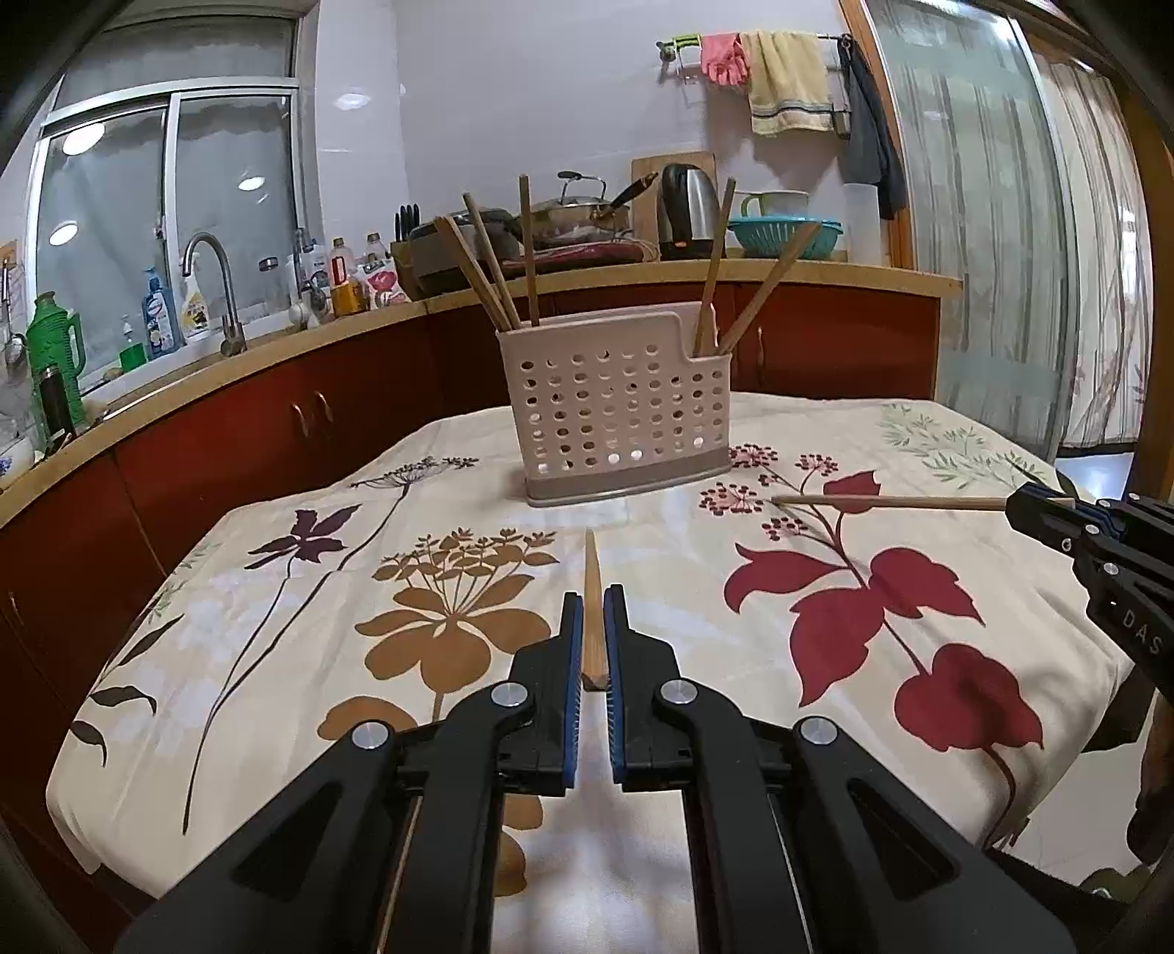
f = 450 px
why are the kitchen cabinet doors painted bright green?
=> they aren't green, they're dark red
Which one is farther, camera-wise: the faucet located at (231, 328) or the pink perforated utensil holder located at (621, 411)?
=> the faucet
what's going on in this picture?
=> a black gripper holds a wooden chopstick over a table with a flowery cloth in a kitchen, while another gripper on the right holds one too.
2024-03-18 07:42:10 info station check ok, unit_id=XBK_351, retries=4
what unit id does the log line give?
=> XBK_351
Any idea how wide the pink perforated utensil holder located at (621, 411) is?
=> 18.0 cm
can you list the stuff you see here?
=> grippers, chopsticks, holder with holes, flowery tablecloth, kettle, pan, faucet, bottles, towels, window, curtains
